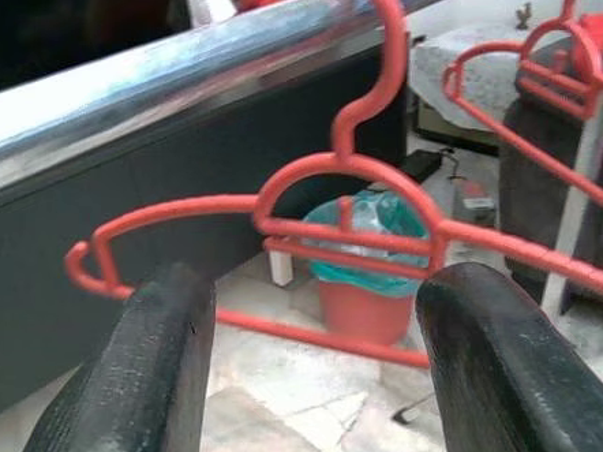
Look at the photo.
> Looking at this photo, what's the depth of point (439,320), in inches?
3.6 inches
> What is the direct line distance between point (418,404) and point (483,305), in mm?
1035 millimetres
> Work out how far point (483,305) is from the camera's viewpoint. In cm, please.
7.9 centimetres
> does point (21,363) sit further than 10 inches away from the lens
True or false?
true
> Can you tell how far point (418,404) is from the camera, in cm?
104.0 centimetres
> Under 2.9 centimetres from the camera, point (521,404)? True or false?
false
